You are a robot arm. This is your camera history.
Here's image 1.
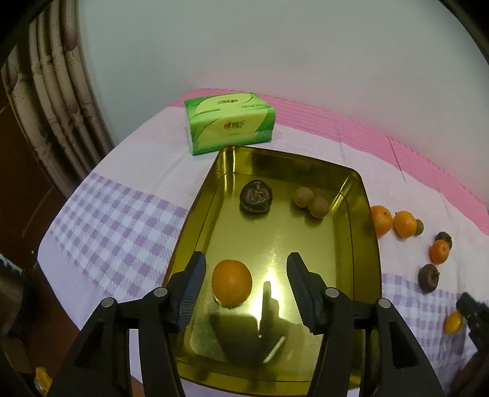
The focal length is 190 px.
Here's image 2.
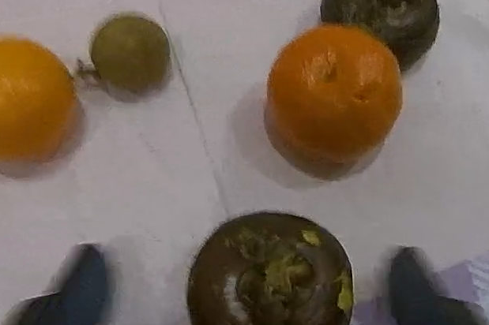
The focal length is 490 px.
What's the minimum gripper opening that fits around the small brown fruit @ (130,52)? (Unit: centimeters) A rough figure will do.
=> 3
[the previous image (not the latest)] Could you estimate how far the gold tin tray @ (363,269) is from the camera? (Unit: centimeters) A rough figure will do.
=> 16
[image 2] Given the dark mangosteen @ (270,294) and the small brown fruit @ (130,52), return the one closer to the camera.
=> dark mangosteen
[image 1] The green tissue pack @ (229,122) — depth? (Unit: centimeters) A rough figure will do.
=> 25
